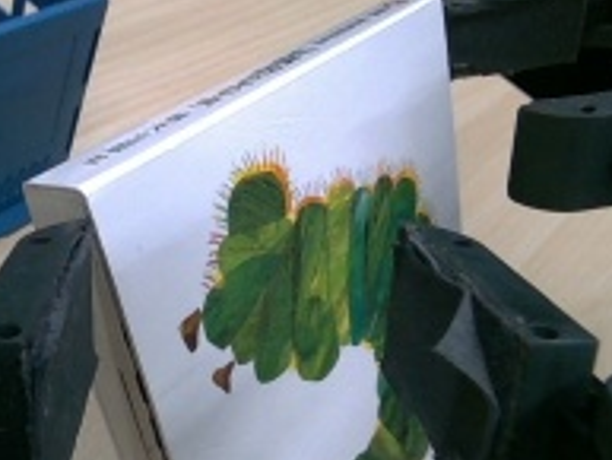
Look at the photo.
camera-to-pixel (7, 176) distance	243 millimeters.
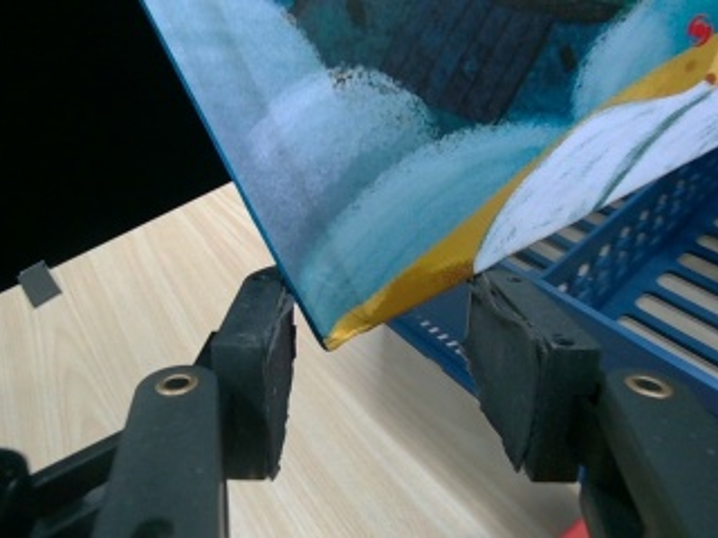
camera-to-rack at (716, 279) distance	295 millimeters.
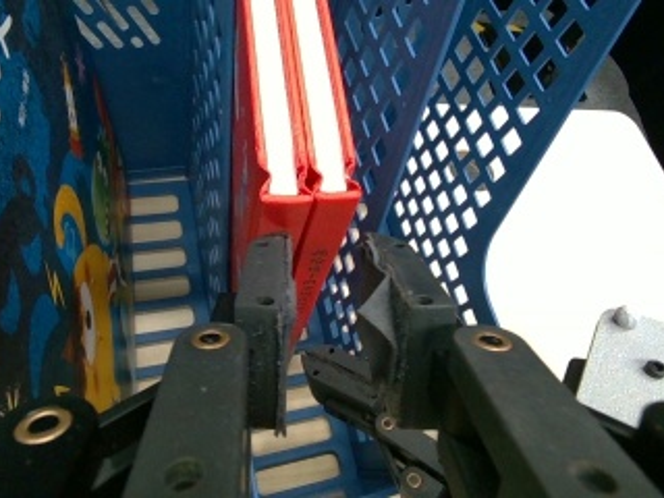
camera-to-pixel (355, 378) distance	190 millimeters.
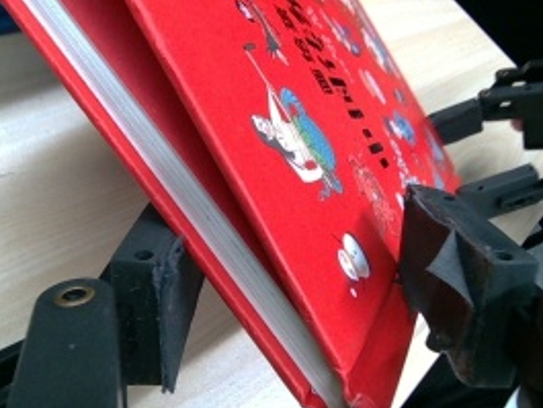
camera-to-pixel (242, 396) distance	181 millimeters.
